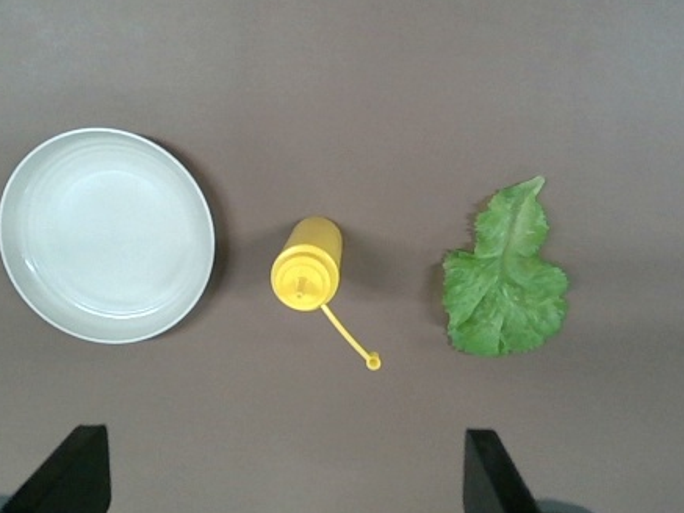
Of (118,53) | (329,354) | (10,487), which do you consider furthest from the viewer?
(10,487)

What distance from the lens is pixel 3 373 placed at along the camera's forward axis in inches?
23.61

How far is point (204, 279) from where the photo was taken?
54.8 cm

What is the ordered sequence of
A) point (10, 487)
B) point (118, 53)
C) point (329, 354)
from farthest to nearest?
point (10, 487) > point (329, 354) > point (118, 53)

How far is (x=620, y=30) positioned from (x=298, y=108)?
286 mm

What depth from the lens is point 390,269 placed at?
22.26 inches

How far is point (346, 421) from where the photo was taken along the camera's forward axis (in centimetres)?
60.2

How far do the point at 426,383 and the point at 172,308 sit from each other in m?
0.250

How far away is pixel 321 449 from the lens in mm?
609

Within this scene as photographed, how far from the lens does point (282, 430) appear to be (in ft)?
1.987

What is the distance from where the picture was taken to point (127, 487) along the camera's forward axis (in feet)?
2.050

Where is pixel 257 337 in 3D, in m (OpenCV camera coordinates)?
(-0.081, 0.077, 0.584)

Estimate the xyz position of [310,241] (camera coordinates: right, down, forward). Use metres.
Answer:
(-0.023, -0.011, 0.444)

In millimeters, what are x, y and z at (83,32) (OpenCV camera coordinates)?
(-230, -199, 522)

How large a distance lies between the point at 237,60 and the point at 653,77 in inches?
14.32

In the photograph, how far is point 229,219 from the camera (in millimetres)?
558

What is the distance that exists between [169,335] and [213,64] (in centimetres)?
25.8

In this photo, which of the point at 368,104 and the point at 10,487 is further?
the point at 10,487

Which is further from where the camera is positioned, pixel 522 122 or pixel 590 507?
pixel 590 507

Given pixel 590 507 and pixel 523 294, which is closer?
pixel 523 294

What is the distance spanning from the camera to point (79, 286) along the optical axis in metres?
0.569

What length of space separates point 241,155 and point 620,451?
18.18 inches

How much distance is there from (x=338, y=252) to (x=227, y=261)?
12.7cm
